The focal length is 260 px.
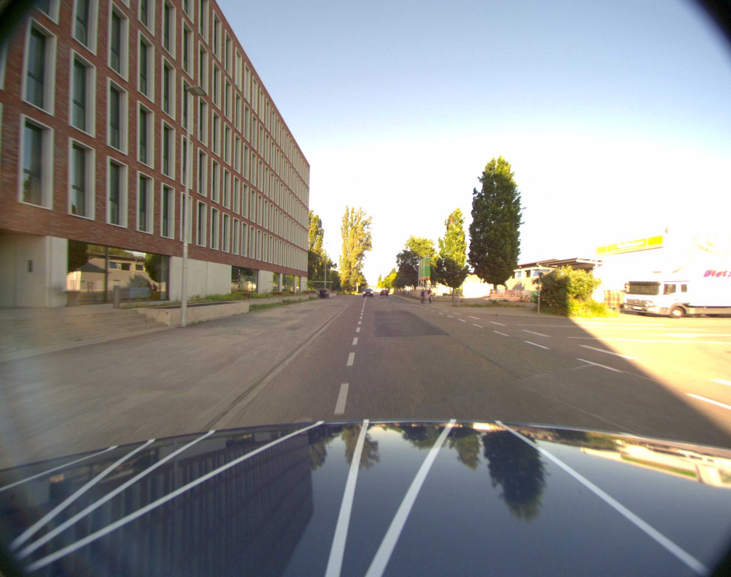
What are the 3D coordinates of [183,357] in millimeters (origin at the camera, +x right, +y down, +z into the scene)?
(-4294, 1560, 6007)

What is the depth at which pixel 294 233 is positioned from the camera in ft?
114

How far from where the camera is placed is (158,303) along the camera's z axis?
14121mm

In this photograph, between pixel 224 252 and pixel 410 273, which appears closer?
pixel 224 252

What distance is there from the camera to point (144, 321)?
924 centimetres

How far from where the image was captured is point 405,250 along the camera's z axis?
170 ft

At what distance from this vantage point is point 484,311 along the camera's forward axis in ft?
73.2

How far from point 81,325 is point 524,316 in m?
22.9

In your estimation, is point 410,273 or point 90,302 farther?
point 410,273

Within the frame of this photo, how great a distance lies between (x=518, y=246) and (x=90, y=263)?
109ft

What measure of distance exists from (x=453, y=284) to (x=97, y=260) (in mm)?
36479

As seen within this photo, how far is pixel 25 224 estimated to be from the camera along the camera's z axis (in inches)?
341

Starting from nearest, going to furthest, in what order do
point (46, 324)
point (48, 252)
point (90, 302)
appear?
1. point (46, 324)
2. point (48, 252)
3. point (90, 302)

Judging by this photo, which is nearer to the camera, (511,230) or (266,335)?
(266,335)

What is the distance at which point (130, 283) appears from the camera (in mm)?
16164

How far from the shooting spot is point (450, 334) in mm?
9446

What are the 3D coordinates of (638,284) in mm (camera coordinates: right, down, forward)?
(19048, -496, 17981)

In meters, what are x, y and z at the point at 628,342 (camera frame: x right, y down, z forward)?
(9.61, 1.89, 9.45)

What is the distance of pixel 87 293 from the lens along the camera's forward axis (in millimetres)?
13169

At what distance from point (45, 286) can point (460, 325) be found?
16.4 m

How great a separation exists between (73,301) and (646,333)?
24.6m

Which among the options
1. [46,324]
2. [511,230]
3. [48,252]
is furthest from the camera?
[511,230]

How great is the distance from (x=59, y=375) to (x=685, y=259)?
41102 mm
